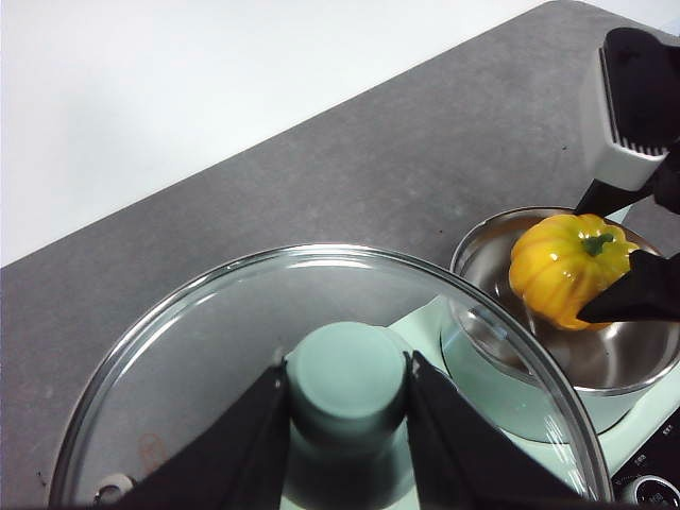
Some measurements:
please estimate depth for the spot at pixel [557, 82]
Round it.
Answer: around 73 cm
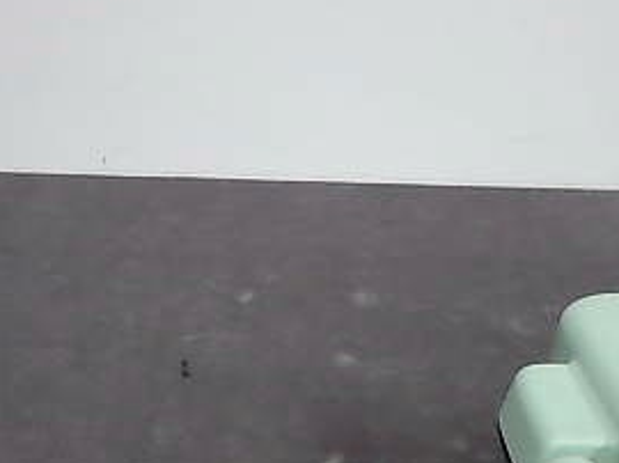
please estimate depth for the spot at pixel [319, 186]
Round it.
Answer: around 73 cm
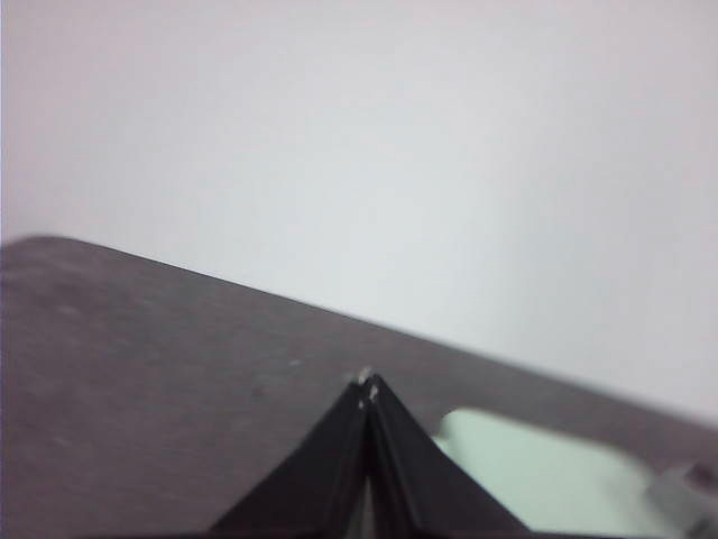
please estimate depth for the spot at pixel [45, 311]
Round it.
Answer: around 52 cm
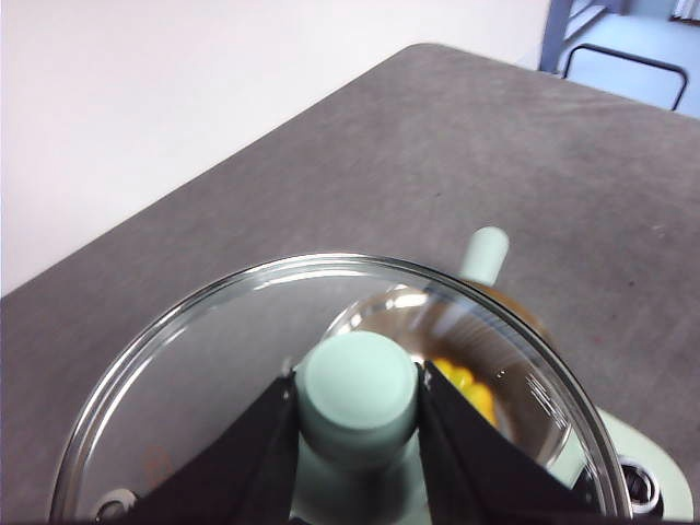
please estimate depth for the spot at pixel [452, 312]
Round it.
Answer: around 18 cm
